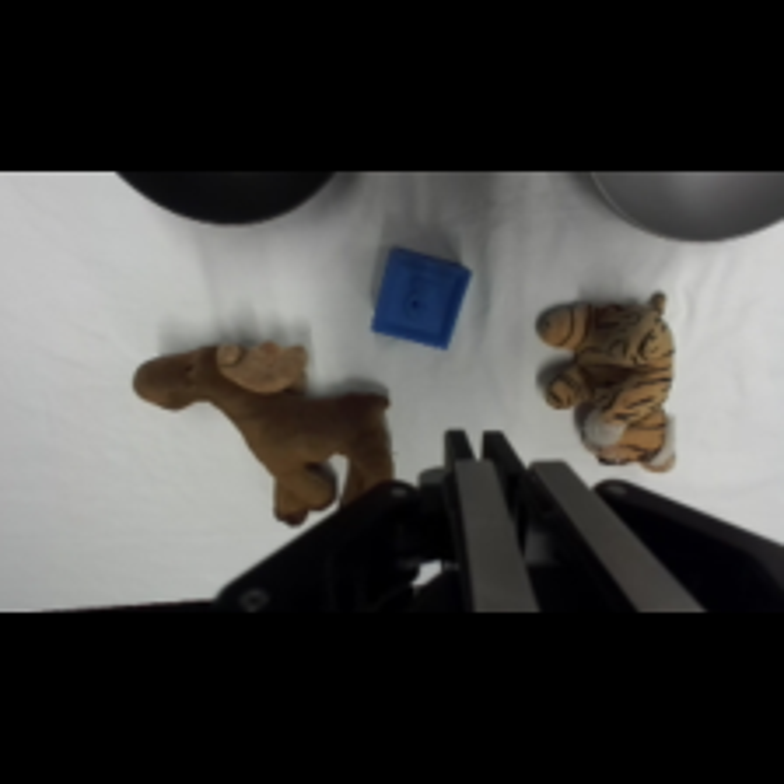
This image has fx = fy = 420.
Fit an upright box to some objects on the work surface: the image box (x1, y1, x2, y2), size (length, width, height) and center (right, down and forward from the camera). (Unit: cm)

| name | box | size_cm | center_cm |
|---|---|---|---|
| tiger plush toy | [539, 294, 676, 472] | [13.0, 9.8, 7.7] | [16.9, 0.1, 32.1] |
| brown moose plush toy | [133, 343, 396, 525] | [17.7, 13.4, 6.0] | [-8.0, 2.1, 34.0] |

